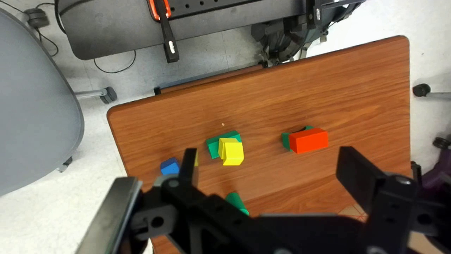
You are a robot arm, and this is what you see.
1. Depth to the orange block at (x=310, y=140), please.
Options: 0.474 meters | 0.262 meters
0.474 meters
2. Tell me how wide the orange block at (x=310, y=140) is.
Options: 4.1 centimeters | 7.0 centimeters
4.1 centimeters
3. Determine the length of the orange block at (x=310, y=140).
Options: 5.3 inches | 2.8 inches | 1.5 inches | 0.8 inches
2.8 inches
